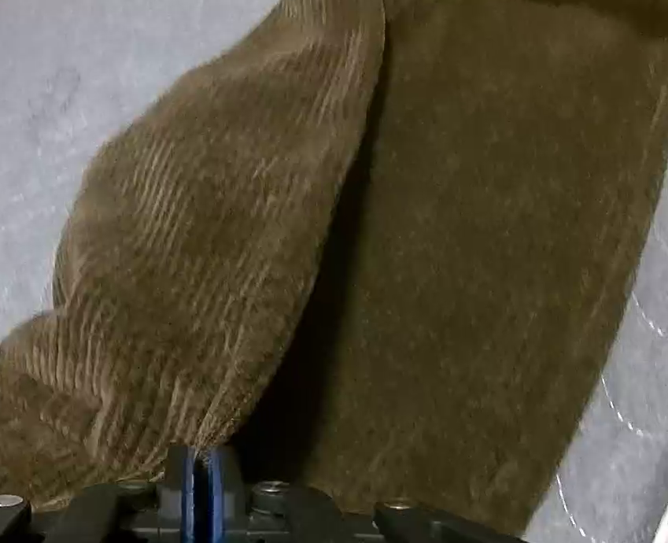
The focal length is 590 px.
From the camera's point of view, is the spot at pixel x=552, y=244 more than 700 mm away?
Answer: No
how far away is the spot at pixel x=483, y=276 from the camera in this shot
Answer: 271 mm
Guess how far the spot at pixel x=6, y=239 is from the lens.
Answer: 367 mm
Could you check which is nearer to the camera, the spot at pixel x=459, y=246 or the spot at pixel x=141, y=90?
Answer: The spot at pixel x=459, y=246
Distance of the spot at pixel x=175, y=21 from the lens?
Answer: 558 mm
